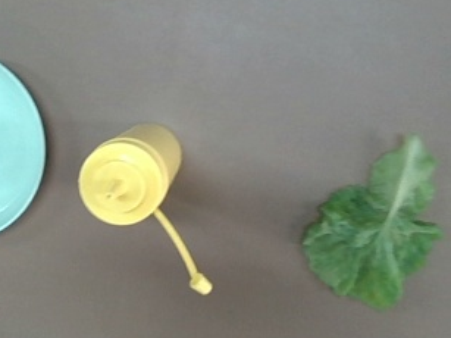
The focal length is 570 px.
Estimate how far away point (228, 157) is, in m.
0.567
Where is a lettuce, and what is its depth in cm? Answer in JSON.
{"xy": [376, 234], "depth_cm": 54.4}
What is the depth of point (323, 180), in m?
0.560
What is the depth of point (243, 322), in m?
0.588
